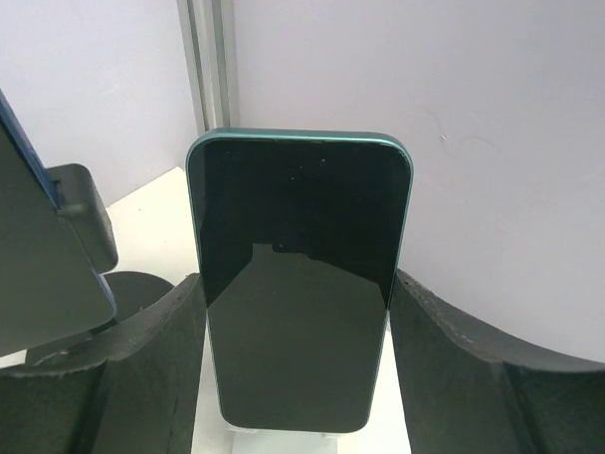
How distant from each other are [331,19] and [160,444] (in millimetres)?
257

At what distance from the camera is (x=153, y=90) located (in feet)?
1.082

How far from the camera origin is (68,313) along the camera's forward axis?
15.8 cm

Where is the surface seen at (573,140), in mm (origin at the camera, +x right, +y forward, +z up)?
(138, 196, 44)

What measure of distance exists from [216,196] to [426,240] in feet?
0.714

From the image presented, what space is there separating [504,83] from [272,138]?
6.17 inches

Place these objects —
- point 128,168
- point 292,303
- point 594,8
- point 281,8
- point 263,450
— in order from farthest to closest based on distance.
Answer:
point 128,168 > point 281,8 > point 263,450 > point 594,8 > point 292,303

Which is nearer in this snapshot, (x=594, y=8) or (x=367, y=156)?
(x=367, y=156)

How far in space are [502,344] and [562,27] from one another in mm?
170

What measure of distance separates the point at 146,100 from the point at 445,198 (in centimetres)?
25.4

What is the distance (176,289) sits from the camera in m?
0.126

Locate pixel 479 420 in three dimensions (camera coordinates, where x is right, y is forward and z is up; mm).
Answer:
(32, 69, -35)

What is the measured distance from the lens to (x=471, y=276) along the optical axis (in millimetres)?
288

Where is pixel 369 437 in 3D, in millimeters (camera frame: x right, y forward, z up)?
(44, 252, -139)

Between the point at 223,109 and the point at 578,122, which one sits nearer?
the point at 578,122

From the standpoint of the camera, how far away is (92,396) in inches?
2.39

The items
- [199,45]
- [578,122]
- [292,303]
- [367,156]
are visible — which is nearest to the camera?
[367,156]

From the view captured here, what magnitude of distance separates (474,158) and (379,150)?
0.153 meters

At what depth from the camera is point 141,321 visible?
9.7 cm

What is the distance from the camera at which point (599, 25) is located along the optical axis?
0.168 meters

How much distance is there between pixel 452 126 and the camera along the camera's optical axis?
23.8 centimetres

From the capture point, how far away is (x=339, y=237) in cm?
12.7

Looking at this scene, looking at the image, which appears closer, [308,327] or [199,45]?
[308,327]
